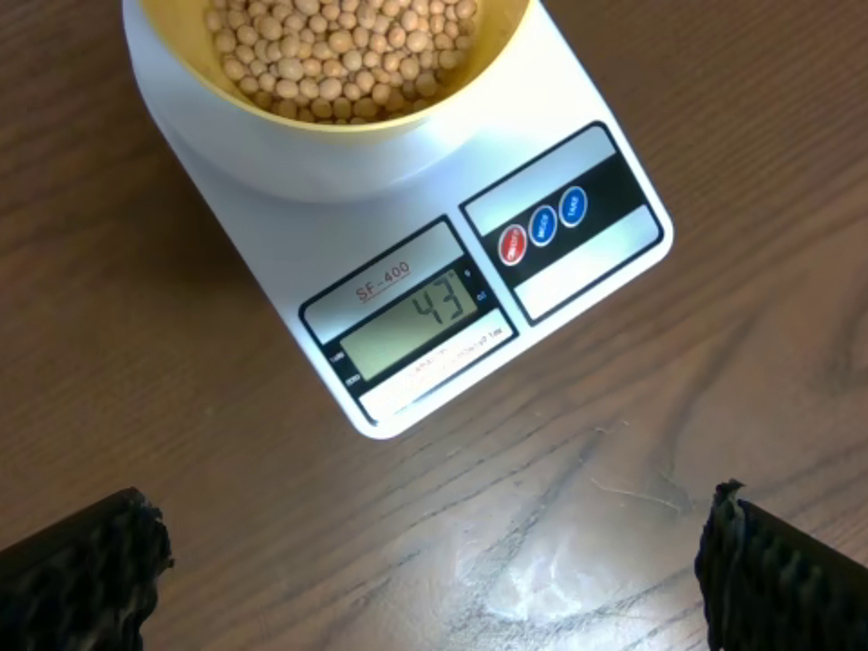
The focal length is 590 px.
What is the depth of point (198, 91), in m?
0.191
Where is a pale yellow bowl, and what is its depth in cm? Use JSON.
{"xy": [192, 37], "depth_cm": 17.9}
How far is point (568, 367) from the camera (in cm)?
24.9
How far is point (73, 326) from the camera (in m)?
0.234
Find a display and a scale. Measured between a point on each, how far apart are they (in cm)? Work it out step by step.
Display: at (409, 324), depth ~ 22.5 cm
Scale: at (425, 272), depth ~ 22.5 cm
Offset across the image ~ 2.1 cm
Depth offset = 22.5 - 22.5 = 0.0 cm
Distance = sqrt(offset across the image**2 + depth offset**2) = sqrt(2.1**2 + 0.0**2) = 2.1 cm
